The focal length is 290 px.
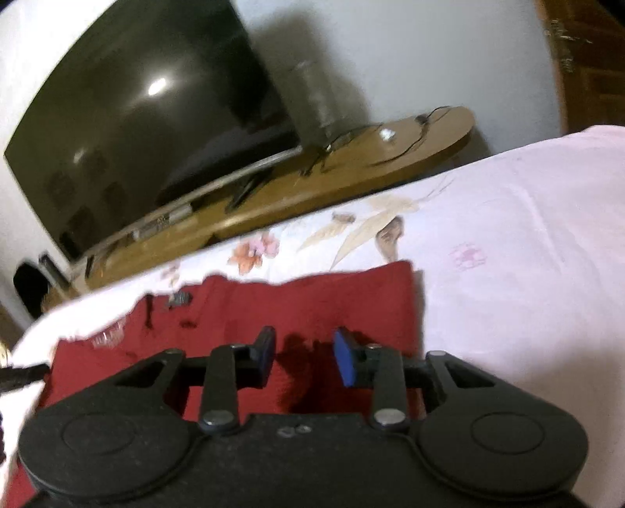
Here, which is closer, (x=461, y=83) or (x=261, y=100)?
(x=261, y=100)

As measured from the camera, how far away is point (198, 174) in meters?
0.77

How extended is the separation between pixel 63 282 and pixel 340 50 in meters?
1.47

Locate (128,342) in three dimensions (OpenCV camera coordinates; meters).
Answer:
(-0.197, 0.089, 0.271)

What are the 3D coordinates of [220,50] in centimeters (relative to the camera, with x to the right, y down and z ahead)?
(-20.7, -52.4, 54.8)

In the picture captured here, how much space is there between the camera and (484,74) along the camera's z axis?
72.0cm

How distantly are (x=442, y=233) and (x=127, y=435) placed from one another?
24.0cm

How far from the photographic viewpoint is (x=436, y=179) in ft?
0.96

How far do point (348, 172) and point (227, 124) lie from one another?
1.124 ft

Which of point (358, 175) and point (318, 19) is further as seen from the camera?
point (318, 19)

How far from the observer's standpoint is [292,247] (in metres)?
0.29

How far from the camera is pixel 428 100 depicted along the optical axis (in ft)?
2.71

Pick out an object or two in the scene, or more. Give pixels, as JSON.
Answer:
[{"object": "red garment", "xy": [312, 296]}]

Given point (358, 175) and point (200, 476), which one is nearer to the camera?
point (200, 476)

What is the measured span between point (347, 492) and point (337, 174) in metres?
0.66

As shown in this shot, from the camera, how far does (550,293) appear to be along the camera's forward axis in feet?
0.44

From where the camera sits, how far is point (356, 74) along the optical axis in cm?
80.2

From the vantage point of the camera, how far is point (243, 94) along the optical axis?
2.050 feet
